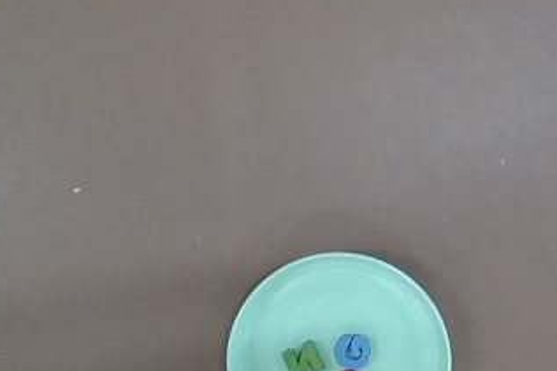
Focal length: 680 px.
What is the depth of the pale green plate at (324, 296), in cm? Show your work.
Real size ≈ 19.8 cm
Edge pixels: (227, 363), (450, 363)
Apparent size = 450 − 227 = 223 px
Depth = focal length × real size / apparent size = 680 × 19.8 / 223 = 60.4 cm
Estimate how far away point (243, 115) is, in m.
0.612
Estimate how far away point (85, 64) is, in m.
0.611
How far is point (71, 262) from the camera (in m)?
0.620
